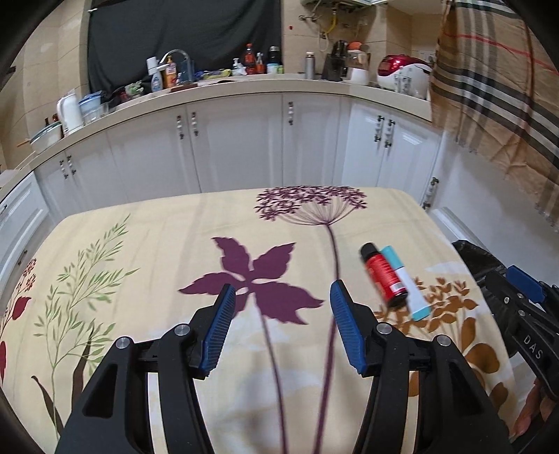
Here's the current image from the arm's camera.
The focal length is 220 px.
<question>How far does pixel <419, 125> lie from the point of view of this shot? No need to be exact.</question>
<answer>54 cm.</answer>
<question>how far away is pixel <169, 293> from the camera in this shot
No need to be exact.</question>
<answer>19 cm.</answer>
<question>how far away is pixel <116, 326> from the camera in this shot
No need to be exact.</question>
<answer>15 cm.</answer>
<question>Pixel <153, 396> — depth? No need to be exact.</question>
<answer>11 cm.</answer>
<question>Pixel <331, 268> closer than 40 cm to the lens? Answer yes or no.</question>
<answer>Yes.</answer>
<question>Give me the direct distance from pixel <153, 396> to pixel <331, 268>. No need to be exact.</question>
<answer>21 cm.</answer>
